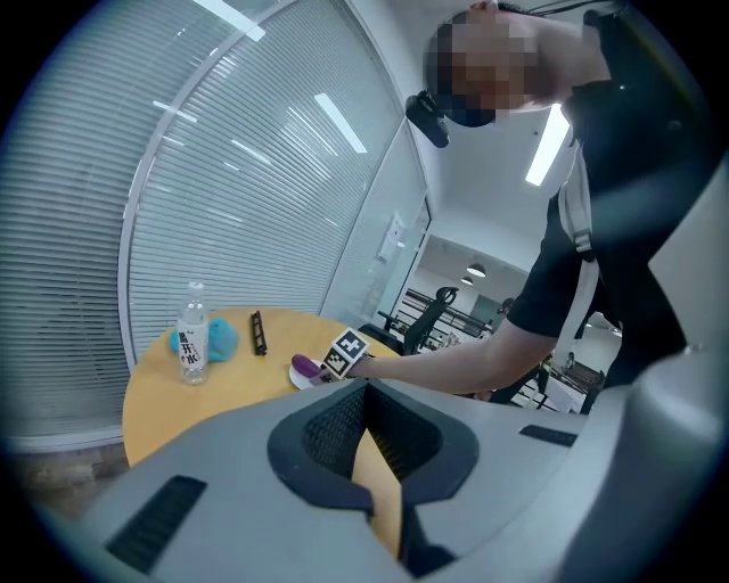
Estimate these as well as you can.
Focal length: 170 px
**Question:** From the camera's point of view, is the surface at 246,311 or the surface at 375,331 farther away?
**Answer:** the surface at 375,331

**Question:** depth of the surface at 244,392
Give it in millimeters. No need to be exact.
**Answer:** 325 mm

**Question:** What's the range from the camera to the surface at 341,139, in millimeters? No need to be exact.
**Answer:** 760 mm

